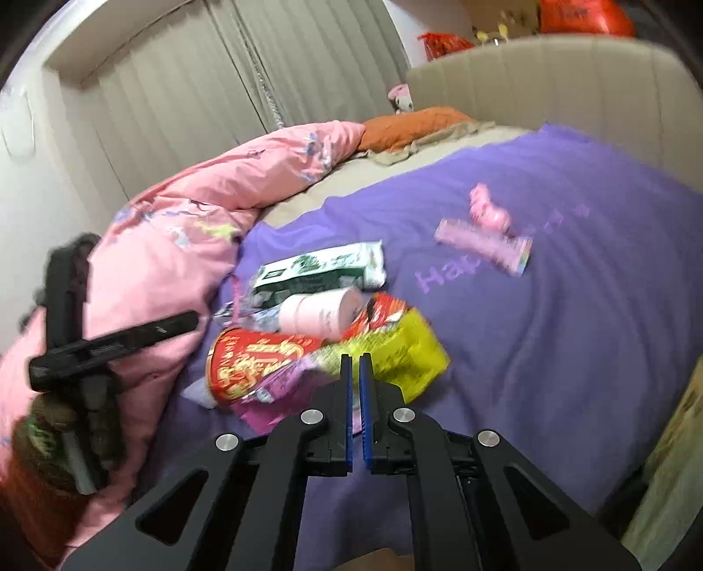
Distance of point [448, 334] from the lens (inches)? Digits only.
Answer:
8.1
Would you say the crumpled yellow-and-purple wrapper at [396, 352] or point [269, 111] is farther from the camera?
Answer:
point [269, 111]
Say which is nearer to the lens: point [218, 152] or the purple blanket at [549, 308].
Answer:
purple blanket at [549, 308]
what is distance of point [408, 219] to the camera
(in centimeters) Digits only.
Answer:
37.3
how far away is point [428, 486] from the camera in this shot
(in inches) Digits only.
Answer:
1.9
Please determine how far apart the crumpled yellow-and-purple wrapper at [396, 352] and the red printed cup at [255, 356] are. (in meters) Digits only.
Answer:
0.092
